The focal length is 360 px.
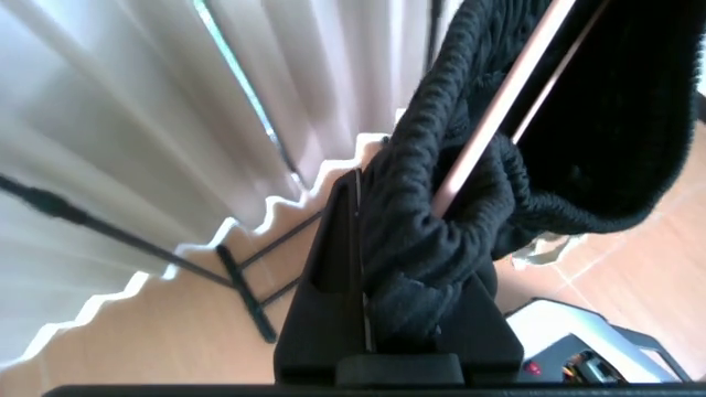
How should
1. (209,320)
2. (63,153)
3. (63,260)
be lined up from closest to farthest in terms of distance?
1. (63,153)
2. (63,260)
3. (209,320)

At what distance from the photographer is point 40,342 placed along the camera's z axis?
4.322 feet

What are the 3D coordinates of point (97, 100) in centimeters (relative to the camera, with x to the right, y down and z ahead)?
(-50.5, -19.6, 70.7)

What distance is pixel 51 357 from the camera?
4.257ft

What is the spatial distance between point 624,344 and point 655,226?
0.571 metres

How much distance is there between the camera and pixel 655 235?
120.7cm

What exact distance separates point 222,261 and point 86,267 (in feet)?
1.375

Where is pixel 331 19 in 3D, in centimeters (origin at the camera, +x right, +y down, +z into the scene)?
(-5.0, -45.7, 90.6)

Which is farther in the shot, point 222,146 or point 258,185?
point 258,185

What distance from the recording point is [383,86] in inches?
47.45

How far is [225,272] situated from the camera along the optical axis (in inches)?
52.62

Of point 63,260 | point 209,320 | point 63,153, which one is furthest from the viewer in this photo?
point 209,320

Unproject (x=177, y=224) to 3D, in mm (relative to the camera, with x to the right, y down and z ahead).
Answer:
(-575, 83, 1181)

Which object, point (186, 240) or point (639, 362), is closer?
point (639, 362)

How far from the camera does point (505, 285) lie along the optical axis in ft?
3.908

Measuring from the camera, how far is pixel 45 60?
1.970 feet

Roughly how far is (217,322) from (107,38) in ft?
3.187

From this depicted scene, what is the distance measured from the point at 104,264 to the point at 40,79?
0.711 meters

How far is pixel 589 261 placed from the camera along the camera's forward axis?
1194 mm

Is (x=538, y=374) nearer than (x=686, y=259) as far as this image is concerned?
Yes

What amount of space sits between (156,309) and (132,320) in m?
0.092

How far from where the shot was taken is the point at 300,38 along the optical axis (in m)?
0.885

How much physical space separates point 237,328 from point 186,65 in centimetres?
89.3
